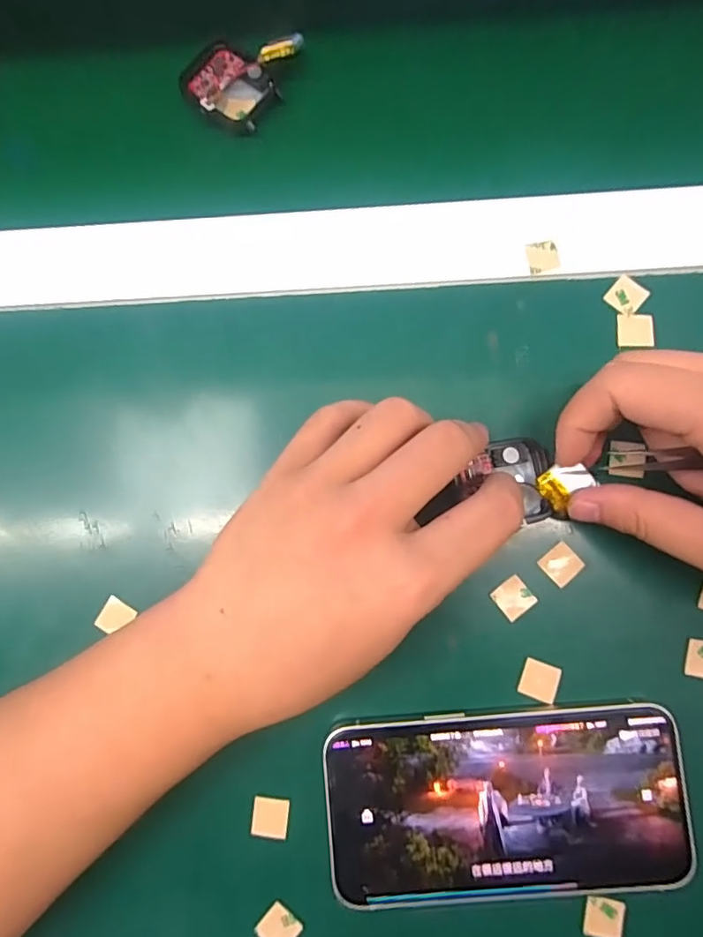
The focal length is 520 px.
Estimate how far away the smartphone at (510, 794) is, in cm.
21.6
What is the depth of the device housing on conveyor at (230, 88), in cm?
25.8
